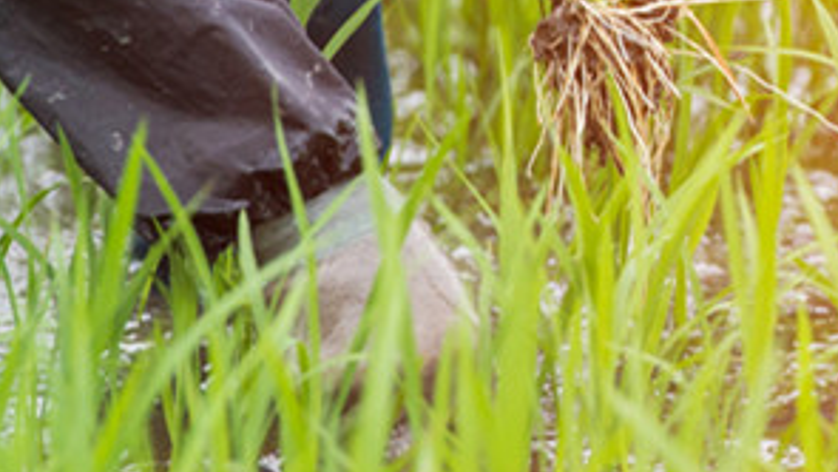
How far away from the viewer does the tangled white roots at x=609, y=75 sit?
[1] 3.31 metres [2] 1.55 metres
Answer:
[2]
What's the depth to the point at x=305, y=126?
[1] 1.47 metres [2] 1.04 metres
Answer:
[1]
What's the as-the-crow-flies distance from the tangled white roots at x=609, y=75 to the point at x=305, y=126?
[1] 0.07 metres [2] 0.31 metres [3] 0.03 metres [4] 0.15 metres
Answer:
[4]
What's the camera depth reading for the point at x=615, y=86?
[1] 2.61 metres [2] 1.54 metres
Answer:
[2]
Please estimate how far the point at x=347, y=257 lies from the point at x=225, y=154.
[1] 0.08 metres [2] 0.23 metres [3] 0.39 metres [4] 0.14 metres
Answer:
[1]
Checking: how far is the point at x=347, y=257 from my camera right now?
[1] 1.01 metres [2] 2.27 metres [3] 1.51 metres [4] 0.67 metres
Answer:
[3]
